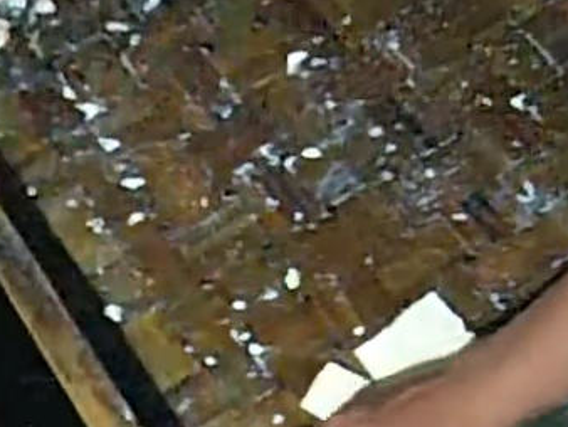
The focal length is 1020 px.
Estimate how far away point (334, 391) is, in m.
0.647
